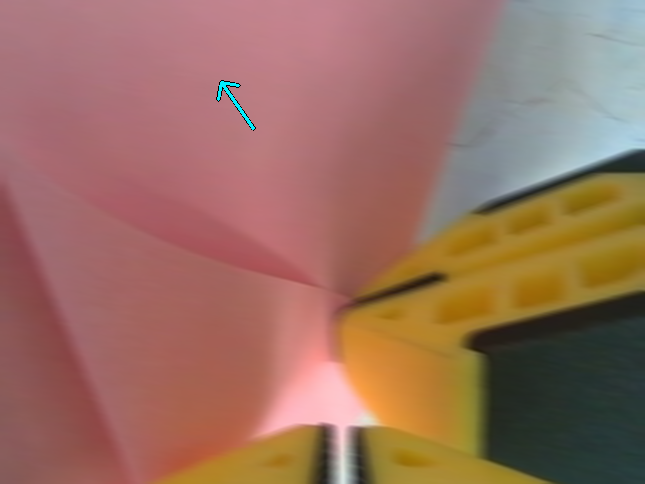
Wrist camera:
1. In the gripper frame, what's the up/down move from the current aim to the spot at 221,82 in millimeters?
53 mm up
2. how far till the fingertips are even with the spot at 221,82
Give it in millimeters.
Approximately 18 mm
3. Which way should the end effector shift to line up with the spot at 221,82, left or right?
Left
